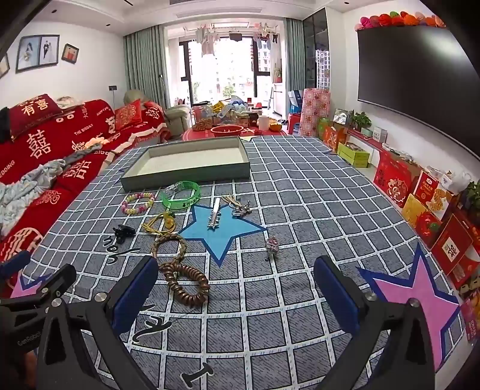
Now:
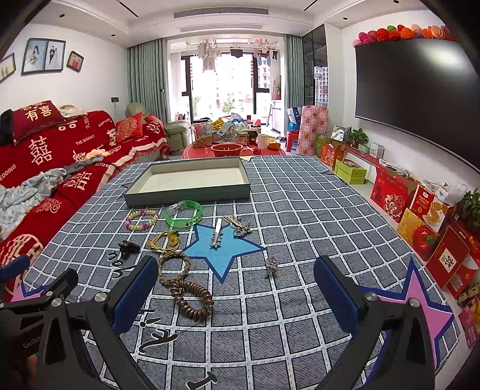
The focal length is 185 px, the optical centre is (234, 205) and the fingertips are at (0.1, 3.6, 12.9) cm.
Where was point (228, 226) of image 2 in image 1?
[227, 205]
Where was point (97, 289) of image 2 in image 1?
[92, 276]
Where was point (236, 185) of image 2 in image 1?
[235, 164]
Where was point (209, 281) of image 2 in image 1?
[206, 264]
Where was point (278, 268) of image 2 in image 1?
[279, 249]
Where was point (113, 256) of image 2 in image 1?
[109, 241]
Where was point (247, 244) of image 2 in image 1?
[246, 224]
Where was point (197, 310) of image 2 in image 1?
[192, 295]
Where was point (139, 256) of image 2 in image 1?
[134, 240]
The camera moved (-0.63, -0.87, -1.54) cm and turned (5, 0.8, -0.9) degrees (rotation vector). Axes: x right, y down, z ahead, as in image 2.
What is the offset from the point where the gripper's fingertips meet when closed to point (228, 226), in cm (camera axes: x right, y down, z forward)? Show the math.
Same point in image 1: (227, 205)
Lens distortion: small
Without the rotation = (227, 205) rotated by (-5, -0.8, 0.9) degrees = (224, 221)
Parallax in y = 221 - 226 = -5 px, too small to triangulate
Depth by eye ≈ 32.3 cm
Right of the camera = (x - centre x) * depth / focal length = (228 - 234) * 32.3 / 185 = -1.0 cm
Down from the camera = (y - centre y) * depth / focal length = (226 - 205) * 32.3 / 185 = 3.7 cm
From the fingertips = (right, down, depth) - fingertips = (-1.0, 3.7, 32.3) - (0.1, 3.6, 12.9) = (-1.1, 0.1, 19.4) cm
Between the fingers? no
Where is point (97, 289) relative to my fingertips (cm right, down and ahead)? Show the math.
Same point in image 1: (92, 276)
Lens distortion: too large to triangulate
Depth by eye ≈ 19.1 cm
Right of the camera ≈ -20.0 cm
Down from the camera ≈ 12.2 cm
From the fingertips = (right, down, depth) - fingertips = (-20.0, 12.2, 19.1) - (0.1, 3.6, 12.9) = (-20.1, 8.6, 6.2) cm
Between the fingers? no
